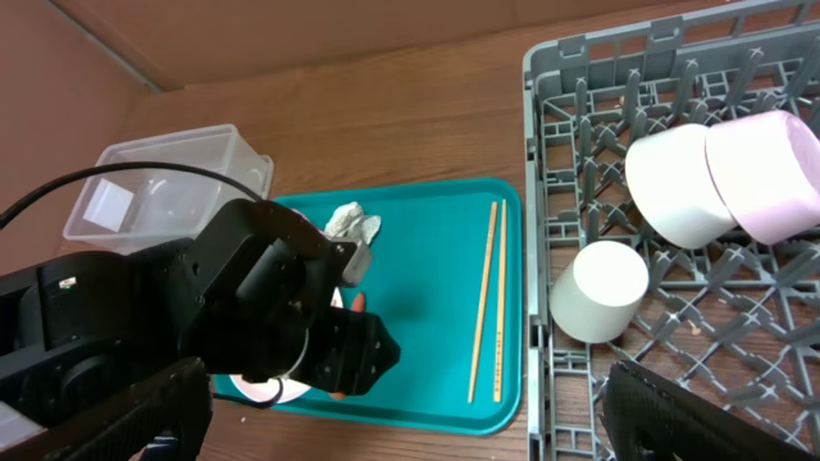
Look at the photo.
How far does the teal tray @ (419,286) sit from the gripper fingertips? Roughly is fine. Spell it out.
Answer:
Forty-three centimetres.
